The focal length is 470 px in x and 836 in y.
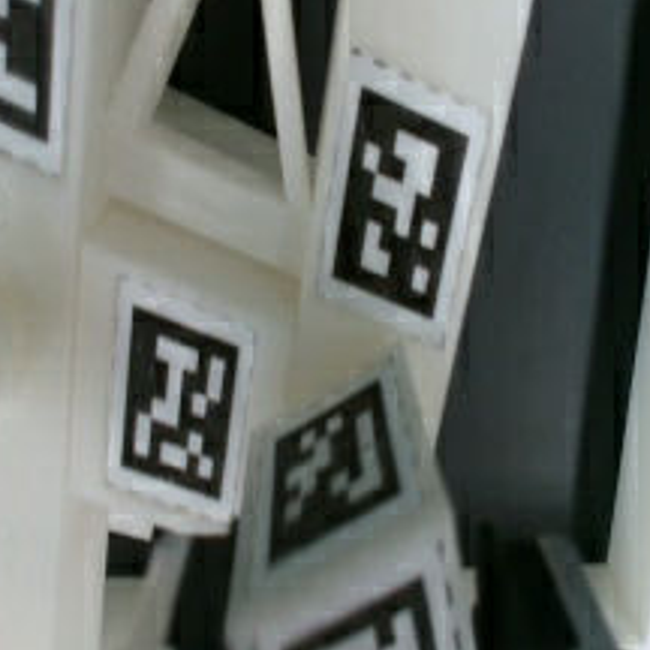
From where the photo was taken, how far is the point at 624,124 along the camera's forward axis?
18.1cm

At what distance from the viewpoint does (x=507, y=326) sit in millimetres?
198

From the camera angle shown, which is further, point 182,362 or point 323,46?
point 323,46

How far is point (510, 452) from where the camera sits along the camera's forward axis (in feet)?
0.69

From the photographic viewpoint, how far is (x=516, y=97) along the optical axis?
0.583ft

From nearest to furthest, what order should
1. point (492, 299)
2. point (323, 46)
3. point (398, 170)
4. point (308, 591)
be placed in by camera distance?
1. point (308, 591)
2. point (398, 170)
3. point (323, 46)
4. point (492, 299)

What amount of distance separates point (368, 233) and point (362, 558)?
39 millimetres

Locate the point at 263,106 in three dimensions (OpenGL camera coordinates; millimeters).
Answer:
(-23, 46, -176)

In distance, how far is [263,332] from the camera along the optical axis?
10.1cm

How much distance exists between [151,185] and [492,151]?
71 mm

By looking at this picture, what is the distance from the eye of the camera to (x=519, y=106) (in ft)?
0.59

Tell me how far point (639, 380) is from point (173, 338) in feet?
0.62

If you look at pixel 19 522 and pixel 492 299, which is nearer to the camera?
pixel 19 522

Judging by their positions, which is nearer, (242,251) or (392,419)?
(392,419)

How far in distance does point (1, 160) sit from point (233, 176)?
4.5 cm

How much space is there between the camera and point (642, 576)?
0.653 feet

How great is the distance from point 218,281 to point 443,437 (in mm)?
134

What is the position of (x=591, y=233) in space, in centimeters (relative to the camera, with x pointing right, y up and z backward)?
(10.7, 2.1, -19.0)

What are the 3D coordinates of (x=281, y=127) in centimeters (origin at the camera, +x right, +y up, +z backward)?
(-0.9, 2.3, -10.0)

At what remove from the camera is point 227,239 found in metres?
0.11

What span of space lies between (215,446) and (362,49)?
0.06m

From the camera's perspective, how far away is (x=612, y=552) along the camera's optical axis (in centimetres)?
22.0

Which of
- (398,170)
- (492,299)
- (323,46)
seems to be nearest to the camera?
(398,170)
